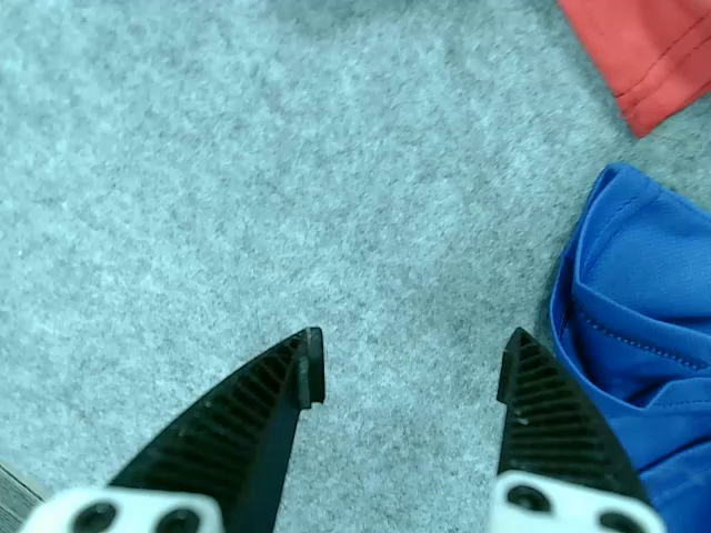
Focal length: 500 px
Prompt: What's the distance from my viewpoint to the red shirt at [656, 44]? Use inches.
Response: 6.3 inches

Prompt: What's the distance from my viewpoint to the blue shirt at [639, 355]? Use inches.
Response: 7.1 inches

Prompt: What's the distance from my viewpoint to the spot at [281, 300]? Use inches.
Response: 7.8 inches

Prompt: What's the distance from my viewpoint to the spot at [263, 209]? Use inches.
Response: 7.4 inches

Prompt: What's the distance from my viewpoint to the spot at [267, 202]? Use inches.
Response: 7.4 inches

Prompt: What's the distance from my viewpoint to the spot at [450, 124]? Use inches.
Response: 7.0 inches

